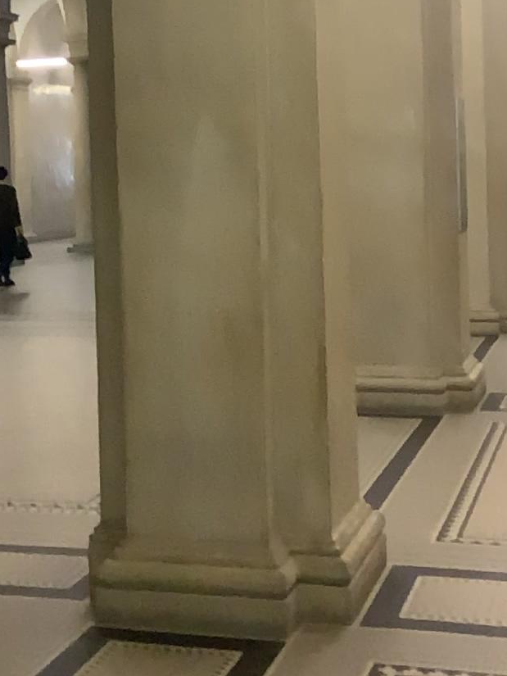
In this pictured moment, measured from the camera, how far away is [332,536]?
193 inches

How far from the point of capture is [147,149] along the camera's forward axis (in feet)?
15.2

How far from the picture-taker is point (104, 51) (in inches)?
185

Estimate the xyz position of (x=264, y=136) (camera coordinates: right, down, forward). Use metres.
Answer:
(0.04, -0.70, 4.50)

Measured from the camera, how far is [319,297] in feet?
15.7

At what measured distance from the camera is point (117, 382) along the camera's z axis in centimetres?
474

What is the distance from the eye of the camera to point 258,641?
4.52 m

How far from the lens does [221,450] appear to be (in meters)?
4.68

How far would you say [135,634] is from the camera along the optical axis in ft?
15.2

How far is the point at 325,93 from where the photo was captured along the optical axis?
4.79m
